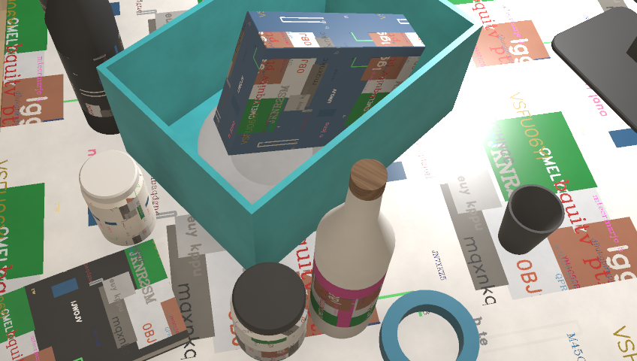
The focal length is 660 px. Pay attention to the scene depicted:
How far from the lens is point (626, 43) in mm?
1019

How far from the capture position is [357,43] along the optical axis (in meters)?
0.729

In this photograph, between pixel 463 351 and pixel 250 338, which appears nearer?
pixel 250 338

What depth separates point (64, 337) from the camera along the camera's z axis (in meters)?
0.732

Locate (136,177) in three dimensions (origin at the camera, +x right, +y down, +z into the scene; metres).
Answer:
(-0.202, -0.004, 0.728)

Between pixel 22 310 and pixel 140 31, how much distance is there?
45.4cm

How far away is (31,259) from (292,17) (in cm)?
42.8

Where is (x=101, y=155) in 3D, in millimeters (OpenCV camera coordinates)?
(-244, -28, 739)

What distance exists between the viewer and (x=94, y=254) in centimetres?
80.5

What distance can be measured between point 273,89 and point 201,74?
0.196 metres

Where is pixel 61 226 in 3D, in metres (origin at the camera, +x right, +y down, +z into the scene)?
(-0.321, 0.057, 0.823)

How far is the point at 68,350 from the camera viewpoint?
0.724 meters

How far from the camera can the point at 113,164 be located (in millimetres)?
733

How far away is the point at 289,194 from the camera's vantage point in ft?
2.269

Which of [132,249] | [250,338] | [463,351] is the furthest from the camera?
[132,249]

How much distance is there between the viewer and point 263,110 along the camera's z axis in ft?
2.452

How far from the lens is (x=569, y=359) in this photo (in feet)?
2.507

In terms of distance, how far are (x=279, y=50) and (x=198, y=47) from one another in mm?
200

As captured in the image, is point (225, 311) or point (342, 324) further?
point (225, 311)

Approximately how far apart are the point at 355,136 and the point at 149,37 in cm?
26.9

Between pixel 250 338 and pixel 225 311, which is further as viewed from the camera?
pixel 225 311

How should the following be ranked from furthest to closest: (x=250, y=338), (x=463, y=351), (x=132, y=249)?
(x=132, y=249) → (x=463, y=351) → (x=250, y=338)

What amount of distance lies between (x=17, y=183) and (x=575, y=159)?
749mm
